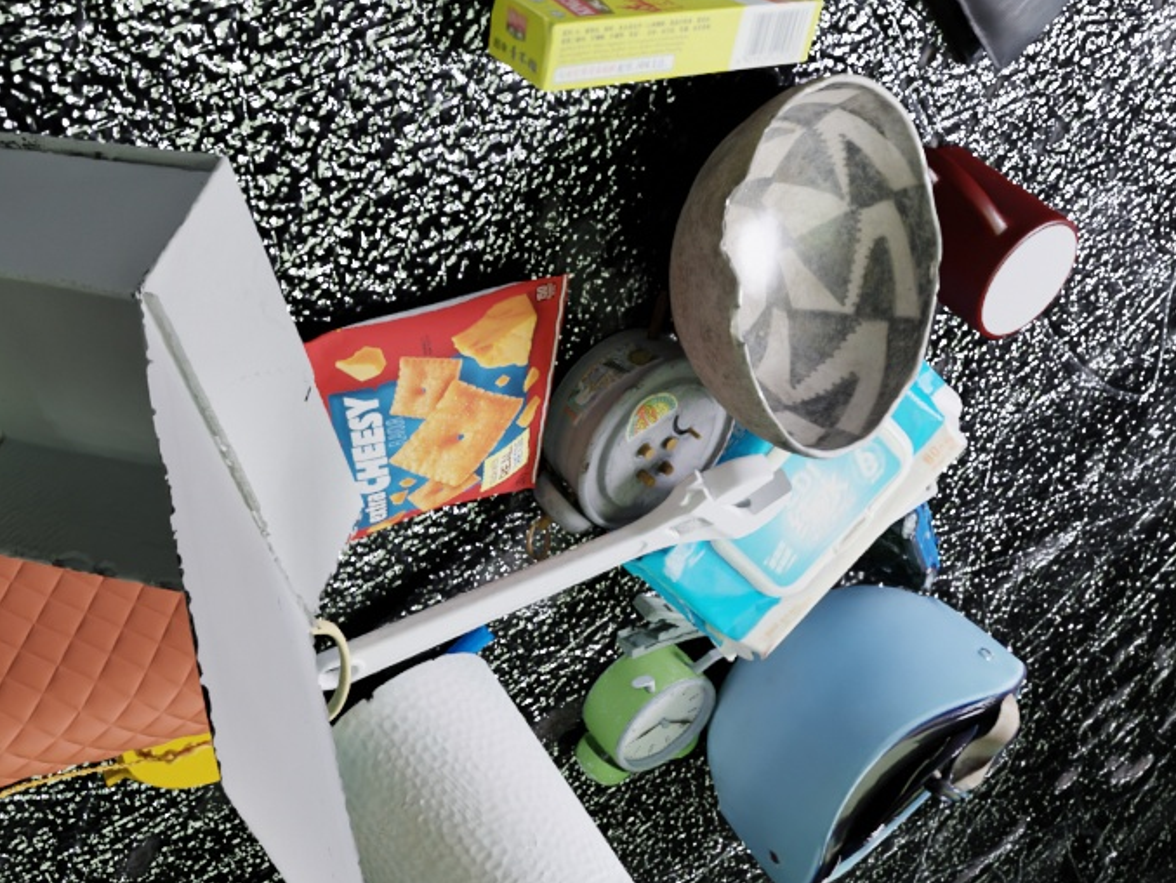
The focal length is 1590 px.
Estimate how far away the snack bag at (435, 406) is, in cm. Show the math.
Endpoints: (306, 351), (567, 281)
Physical size ≈ 12.5 cm
Size in the image = √((567 − 306)² + (351 − 281)²) = 270 px
Depth = focal length × physical size ÷ size in the image = 1590 × 12.5 ÷ 270 = 73.6 cm
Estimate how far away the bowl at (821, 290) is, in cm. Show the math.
Endpoints: (821, 77), (818, 458)
Physical size ≈ 18.5 cm
Size in the image = √((821 − 818)² + (458 − 77)²) = 381 px
Depth = focal length × physical size ÷ size in the image = 1590 × 18.5 ÷ 381 = 77.2 cm
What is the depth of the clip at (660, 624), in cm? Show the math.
Endpoints: (618, 634), (704, 634)
Physical size ≈ 5.4 cm
Size in the image = 704 − 618 = 86 px
Depth = focal length × physical size ÷ size in the image = 1590 × 5.4 ÷ 86 = 99.8 cm
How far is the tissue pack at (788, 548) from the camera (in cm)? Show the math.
Endpoints: (665, 602), (960, 404)
Physical size ≈ 20.1 cm
Size in the image = √((960 − 665)² + (602 − 404)²) = 355 px
Depth = focal length × physical size ÷ size in the image = 1590 × 20.1 ÷ 355 = 90.0 cm
